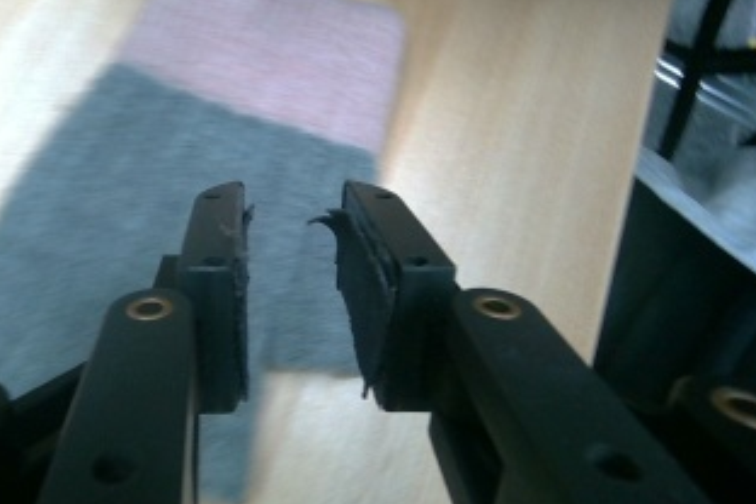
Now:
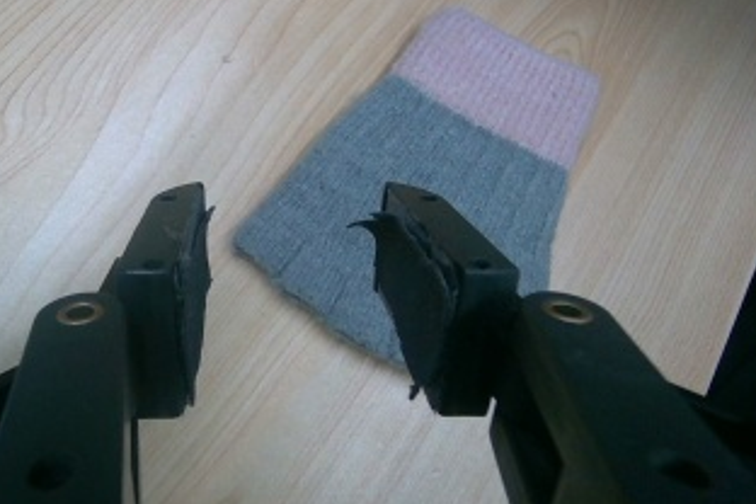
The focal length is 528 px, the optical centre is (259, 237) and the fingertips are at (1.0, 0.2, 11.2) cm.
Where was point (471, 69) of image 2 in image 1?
[225, 33]
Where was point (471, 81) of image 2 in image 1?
[226, 51]
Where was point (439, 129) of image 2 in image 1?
[187, 131]
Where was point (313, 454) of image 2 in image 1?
out of view
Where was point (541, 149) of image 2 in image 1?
[333, 130]
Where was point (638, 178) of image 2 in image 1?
[474, 134]
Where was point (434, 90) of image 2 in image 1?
[176, 75]
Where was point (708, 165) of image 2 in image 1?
[556, 100]
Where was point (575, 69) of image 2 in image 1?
[368, 7]
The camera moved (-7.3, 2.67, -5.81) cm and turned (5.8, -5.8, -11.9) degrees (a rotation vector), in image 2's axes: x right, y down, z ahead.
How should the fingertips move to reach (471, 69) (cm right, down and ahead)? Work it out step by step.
Match in image 1: (225, 33)
Lens distortion: small
With the camera's turn undone = (225, 33) rotated by (-5.8, 5.8, 11.9) degrees = (314, 95)
Shift in x = 314 − 471 = -157 px
Pixels from centre = 314 − 259 = 55 px
Depth = (focal length × move right − pixels from centre × move ahead) / shift = (528 × (-7.3) − 55 × (-5.81)) / (-157) = (-3854.4 − (-319.55)) / (-157) = -3534.85 / (-157) = 22.5 cm
Right of the camera ≈ 9.1 cm
Down from the camera ≈ -7.3 cm
Offset = (right, down, depth) − fingertips = (9.1, -7.3, 22.5) − (1.0, 0.2, 11.2) = (8.1, -7.5, 11.3) cm
If I closed now, would that point be between the fingertips? no
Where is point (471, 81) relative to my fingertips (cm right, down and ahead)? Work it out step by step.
Match in image 1: (226, 51)
Lens distortion: small
With the camera's turn undone = (226, 51) rotated by (-5.8, 5.8, 11.9) degrees = (312, 111)
Shift in x = 312 − 471 = -159 px
Pixels from centre = 312 − 259 = 53 px
Depth = (focal length × move right − pixels from centre × move ahead) / shift = (528 × (-7.3) − 53 × (-5.81)) / (-159) = (-3854.4 − (-307.93)) / (-159) = -3546.47 / (-159) = 22.3 cm
Right of the camera = (x − centre x) × depth / focal length = (471 − 259) × 22.3 / 528 = 9.0 cm
Down from the camera = (y − centre y) × depth / focal length = (81 − 237) × 22.3 / 528 = -6.6 cm
Offset = (right, down, depth) − fingertips = (9.0, -6.6, 22.3) − (1.0, 0.2, 11.2) = (8.0, -6.8, 11.1) cm
If I closed now, would that point be between the fingertips? no
